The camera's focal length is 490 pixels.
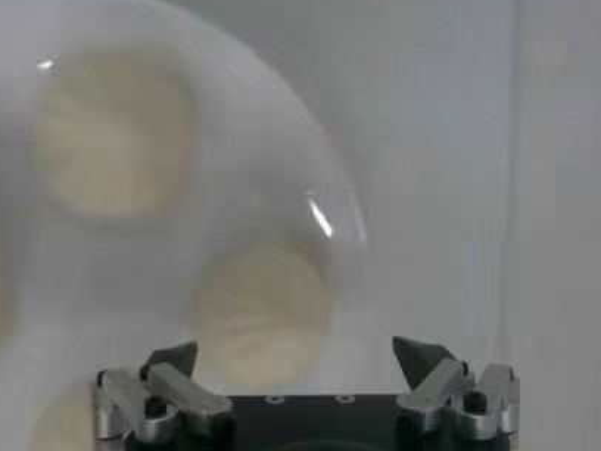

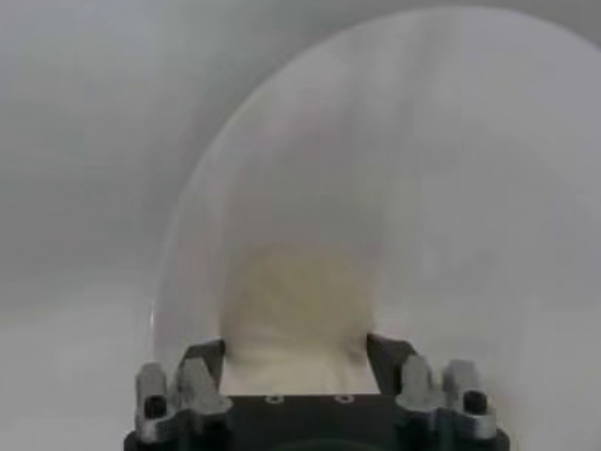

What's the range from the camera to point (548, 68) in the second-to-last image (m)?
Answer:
Looks like 0.444 m.
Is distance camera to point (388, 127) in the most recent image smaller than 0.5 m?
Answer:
Yes.
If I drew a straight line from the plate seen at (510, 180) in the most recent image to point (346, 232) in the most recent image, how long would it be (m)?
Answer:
I'd say 0.097 m.
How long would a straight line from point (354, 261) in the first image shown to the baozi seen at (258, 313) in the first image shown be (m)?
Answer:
Somewhere around 0.073 m.
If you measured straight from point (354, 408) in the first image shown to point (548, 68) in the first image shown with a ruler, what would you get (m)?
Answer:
That's roughly 0.402 m.
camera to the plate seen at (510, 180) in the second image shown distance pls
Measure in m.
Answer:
0.273 m or so.
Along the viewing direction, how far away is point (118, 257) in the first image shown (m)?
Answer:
That's 0.251 m.
